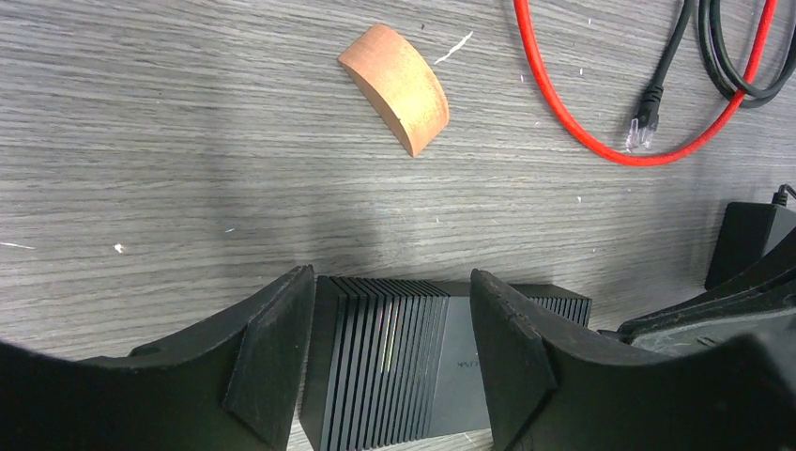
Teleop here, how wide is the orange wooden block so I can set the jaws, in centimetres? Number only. 3
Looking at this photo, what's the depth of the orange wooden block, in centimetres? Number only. 16
